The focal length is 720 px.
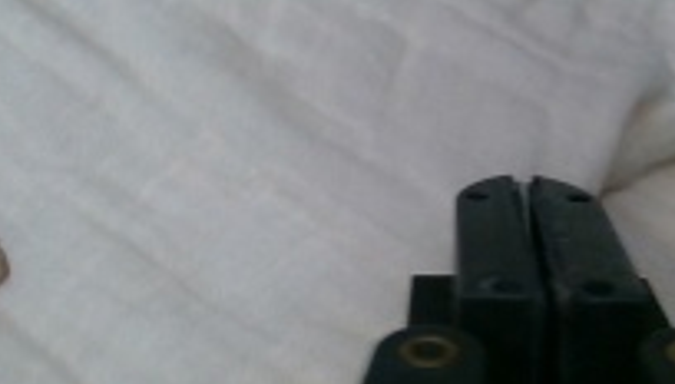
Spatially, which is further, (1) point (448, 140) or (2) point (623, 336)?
(1) point (448, 140)

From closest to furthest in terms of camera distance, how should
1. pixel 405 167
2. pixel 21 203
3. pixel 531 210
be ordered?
1. pixel 531 210
2. pixel 405 167
3. pixel 21 203

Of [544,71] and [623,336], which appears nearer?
[623,336]

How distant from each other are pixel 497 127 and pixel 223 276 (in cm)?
5.6

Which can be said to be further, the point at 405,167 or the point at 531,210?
the point at 405,167

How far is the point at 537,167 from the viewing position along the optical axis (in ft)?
0.379

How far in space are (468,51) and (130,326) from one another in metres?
0.079

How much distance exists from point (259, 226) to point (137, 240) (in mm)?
22

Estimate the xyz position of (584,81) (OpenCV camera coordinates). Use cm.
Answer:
(4.5, -2.0, 12.6)

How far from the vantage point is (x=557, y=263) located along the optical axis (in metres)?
0.079

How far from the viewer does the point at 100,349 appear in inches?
5.19

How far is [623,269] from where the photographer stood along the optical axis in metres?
0.075

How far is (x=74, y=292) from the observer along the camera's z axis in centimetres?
13.6

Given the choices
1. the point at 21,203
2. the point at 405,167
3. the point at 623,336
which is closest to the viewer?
the point at 623,336

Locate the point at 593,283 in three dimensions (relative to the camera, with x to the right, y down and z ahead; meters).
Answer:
(0.027, 0.010, 0.074)

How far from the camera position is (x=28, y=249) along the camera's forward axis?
14.0 cm

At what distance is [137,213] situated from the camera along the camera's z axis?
0.458ft

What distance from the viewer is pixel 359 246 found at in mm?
122

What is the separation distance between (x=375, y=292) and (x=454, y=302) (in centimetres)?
4.9

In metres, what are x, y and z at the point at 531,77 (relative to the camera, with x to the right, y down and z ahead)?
(0.035, -0.021, 0.127)

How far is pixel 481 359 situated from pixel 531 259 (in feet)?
0.056

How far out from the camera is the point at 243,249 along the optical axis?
135 millimetres

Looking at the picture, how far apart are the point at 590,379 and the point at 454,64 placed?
7.5 centimetres
